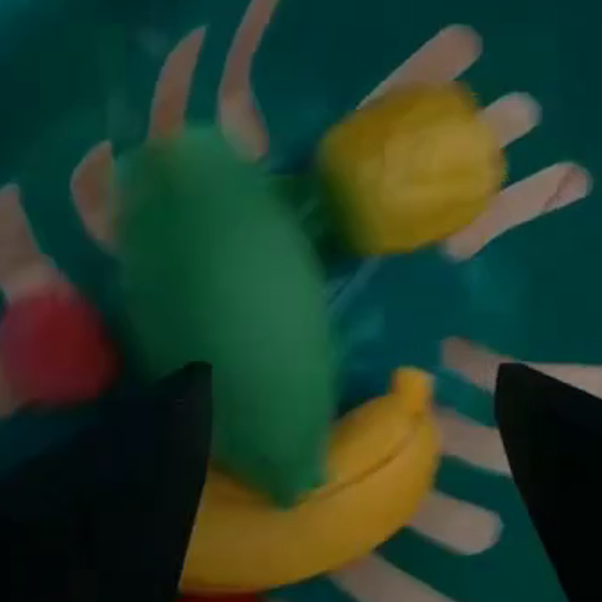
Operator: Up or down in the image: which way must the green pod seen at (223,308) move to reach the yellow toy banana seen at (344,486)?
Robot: Down
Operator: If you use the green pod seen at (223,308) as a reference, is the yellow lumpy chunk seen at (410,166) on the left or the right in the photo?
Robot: Right
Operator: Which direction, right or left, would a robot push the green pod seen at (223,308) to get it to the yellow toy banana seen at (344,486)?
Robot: Right
